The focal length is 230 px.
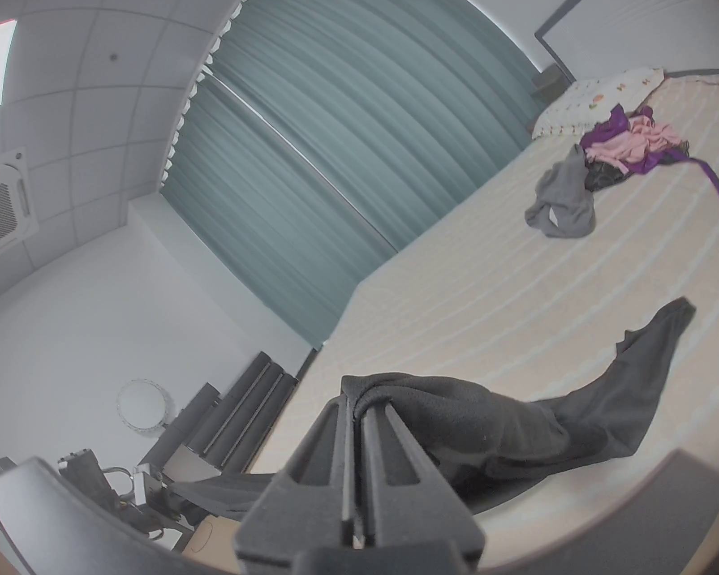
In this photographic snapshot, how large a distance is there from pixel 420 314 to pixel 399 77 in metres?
1.575

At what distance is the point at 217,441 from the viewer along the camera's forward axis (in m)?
1.594

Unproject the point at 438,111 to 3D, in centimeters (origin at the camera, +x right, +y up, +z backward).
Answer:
(54.2, 117.4, -127.4)

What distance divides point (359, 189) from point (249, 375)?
205.6cm

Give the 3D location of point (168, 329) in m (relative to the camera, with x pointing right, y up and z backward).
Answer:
(-2.018, -0.467, -2.003)

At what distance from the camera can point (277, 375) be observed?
236.1 cm

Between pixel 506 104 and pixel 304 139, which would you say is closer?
pixel 506 104

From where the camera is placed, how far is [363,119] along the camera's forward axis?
1421 mm

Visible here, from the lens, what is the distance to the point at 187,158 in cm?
192.7

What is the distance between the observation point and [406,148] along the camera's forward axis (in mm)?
1459

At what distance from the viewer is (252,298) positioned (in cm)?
259.0

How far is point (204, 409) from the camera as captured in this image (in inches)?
66.52

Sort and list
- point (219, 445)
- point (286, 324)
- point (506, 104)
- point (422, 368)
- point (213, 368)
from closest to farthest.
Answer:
point (422, 368), point (506, 104), point (219, 445), point (213, 368), point (286, 324)

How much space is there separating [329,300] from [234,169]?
1.605 metres

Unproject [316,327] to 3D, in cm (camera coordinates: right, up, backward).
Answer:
(-48.9, -46.0, -264.1)

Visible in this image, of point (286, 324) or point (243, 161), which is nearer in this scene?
point (243, 161)

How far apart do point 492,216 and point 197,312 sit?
9.312 feet

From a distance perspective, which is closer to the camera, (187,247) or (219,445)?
(219,445)

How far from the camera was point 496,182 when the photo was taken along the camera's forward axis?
3.398 feet

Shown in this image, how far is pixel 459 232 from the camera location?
0.962m

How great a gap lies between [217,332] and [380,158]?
242.8 cm

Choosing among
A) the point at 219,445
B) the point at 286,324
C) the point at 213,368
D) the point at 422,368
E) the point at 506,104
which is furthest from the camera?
the point at 286,324

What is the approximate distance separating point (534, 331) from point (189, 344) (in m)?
2.791
